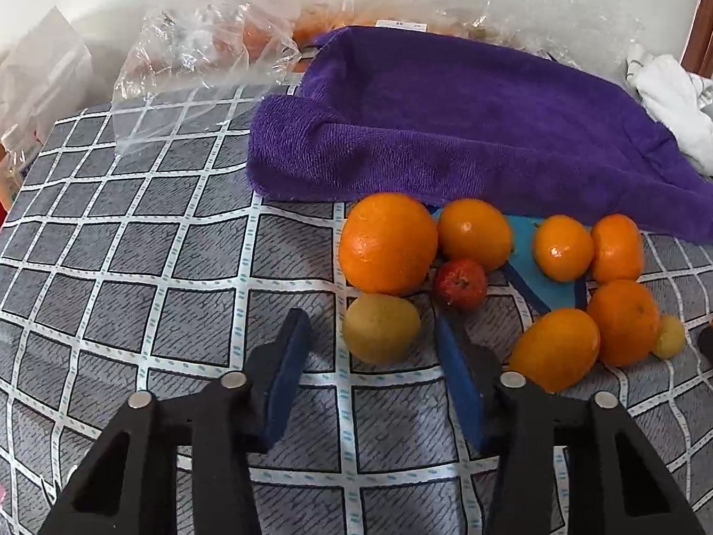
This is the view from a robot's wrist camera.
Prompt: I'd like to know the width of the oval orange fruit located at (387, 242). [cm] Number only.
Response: 3.6

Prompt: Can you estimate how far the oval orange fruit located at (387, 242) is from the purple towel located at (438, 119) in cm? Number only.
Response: 14.6

